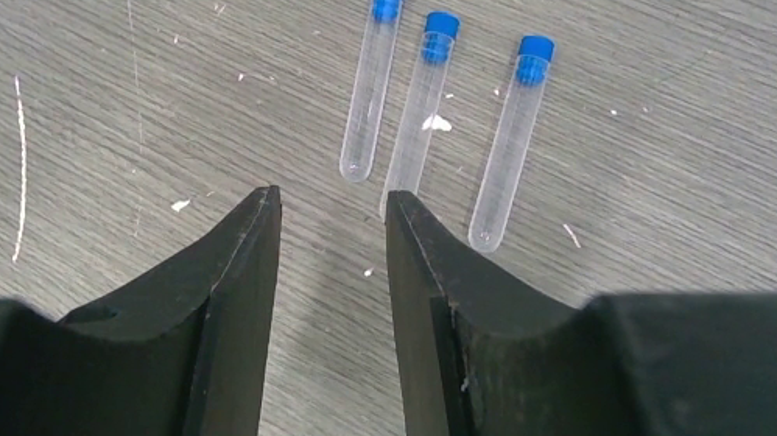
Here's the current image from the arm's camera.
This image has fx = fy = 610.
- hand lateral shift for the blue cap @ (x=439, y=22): Right by 4 cm.
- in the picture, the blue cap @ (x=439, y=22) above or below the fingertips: Above.
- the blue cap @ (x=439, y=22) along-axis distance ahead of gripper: 10 cm.
